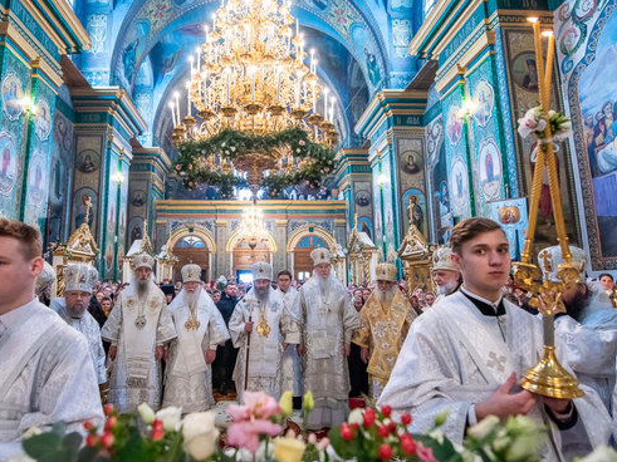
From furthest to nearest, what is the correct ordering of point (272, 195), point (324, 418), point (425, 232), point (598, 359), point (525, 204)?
point (425, 232), point (272, 195), point (525, 204), point (324, 418), point (598, 359)

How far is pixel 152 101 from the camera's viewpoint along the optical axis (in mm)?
19763

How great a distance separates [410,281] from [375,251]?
4592mm

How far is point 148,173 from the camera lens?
18630 mm

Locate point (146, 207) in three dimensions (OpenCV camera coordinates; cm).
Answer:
(-716, -102, 1819)

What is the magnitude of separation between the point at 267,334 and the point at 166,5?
49.9 ft

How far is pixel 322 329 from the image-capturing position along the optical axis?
19.7 feet

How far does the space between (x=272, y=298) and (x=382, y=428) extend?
207 inches

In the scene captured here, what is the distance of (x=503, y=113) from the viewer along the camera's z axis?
8.54m

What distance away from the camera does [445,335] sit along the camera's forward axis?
206cm

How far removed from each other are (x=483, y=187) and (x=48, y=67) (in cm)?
972

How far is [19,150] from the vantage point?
8.02m

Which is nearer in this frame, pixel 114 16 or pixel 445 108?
pixel 445 108

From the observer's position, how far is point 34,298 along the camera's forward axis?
1.76 metres

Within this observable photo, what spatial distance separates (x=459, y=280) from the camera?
552 centimetres

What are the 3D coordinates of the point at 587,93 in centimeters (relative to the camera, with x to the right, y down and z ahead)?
(469, -235, 799)

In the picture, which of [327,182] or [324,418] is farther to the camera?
[327,182]

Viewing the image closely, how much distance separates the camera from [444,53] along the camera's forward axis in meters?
10.7

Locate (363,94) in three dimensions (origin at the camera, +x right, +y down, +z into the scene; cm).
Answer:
(261, -670, 2164)

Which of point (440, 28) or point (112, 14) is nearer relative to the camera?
point (440, 28)

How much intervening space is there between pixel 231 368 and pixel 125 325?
9.88 feet

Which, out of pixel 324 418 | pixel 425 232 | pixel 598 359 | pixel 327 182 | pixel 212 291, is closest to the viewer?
pixel 598 359

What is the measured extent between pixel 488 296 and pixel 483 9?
855cm
